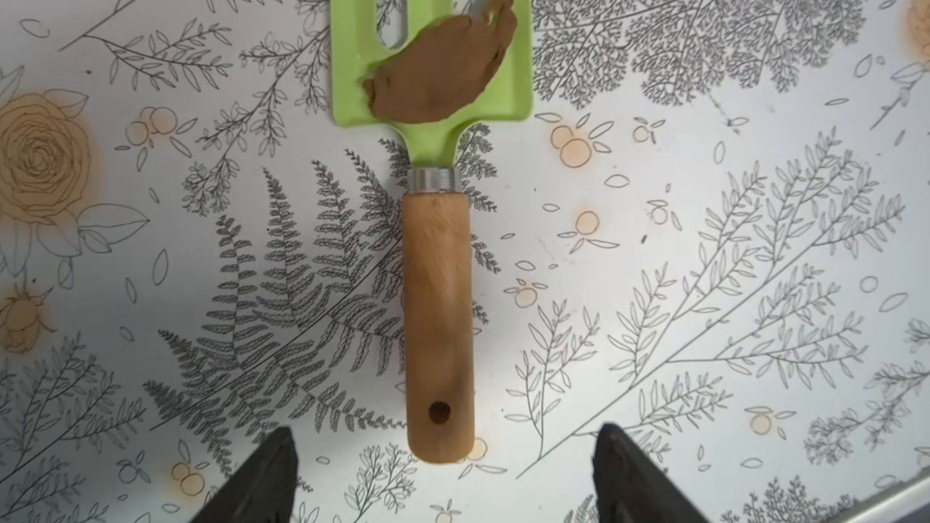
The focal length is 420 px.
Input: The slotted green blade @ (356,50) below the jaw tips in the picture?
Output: no
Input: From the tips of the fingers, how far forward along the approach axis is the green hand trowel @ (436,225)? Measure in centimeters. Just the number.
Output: 5.3
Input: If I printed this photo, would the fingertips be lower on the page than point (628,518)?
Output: no
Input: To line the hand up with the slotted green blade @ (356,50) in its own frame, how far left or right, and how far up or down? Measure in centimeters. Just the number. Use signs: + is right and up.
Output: -2.9, 6.7
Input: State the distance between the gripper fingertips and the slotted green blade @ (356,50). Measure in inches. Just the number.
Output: 4.6
